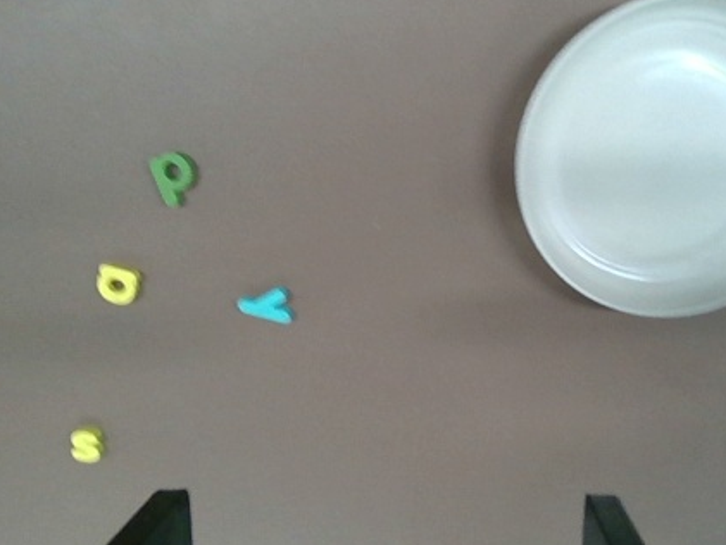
Query: From the camera, how far is the beige plate seen at 680,154 (metres)?
Result: ~0.421 m.
